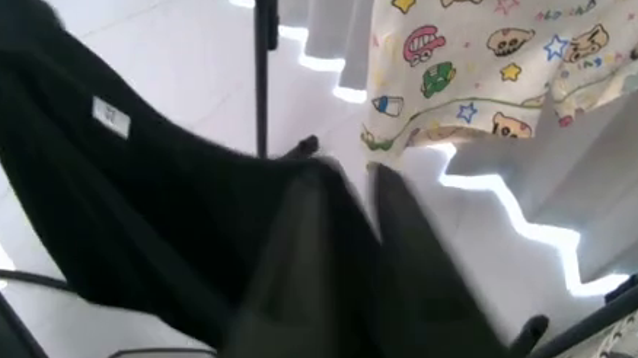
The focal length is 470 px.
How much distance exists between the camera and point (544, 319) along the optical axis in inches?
43.47

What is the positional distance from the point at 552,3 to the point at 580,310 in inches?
35.92

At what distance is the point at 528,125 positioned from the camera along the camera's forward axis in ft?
1.939

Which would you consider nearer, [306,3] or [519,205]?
[519,205]

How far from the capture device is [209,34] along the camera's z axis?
160.5 centimetres

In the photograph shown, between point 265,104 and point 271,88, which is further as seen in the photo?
point 271,88

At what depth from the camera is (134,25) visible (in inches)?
63.33

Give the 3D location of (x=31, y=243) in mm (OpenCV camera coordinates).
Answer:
(-692, 156, 1115)

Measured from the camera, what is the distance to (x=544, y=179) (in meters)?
1.339

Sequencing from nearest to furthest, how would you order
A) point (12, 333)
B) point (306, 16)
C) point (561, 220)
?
point (12, 333) → point (561, 220) → point (306, 16)

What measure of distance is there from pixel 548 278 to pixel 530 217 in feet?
0.580

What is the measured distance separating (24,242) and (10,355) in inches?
28.15

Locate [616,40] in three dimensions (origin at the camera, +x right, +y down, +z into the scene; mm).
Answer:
(343, -160, 554)

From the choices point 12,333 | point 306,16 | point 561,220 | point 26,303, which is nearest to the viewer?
point 12,333

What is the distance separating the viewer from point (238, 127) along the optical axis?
1380 mm

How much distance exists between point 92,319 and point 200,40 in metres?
0.967

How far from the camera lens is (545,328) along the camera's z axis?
3.571ft

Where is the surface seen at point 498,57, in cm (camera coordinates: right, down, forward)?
(20.5, -13.9, 54.9)

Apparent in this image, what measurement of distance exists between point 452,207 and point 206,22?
1.029 m

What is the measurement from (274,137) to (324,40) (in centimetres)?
46.6

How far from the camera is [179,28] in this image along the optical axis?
1612 millimetres

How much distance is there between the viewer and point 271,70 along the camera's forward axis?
152.1 cm

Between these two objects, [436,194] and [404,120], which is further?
[436,194]
